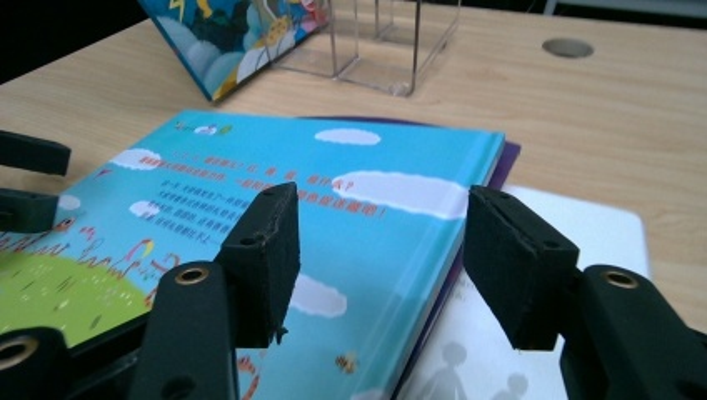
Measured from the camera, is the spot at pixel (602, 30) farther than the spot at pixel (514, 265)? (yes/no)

Yes.

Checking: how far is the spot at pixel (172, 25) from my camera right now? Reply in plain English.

The spot at pixel (172, 25) has a depth from the camera of 12 inches.

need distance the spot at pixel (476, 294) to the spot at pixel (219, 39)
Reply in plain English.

The real-world distance between the spot at pixel (476, 294) and the spot at pixel (219, 39) is approximately 13 inches.

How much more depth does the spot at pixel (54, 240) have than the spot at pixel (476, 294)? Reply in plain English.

In this image, the spot at pixel (54, 240) is behind the spot at pixel (476, 294) by roughly 2 inches.

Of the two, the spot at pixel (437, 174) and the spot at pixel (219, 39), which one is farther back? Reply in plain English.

Of the spot at pixel (437, 174) and the spot at pixel (219, 39), the camera is farther from the spot at pixel (219, 39).

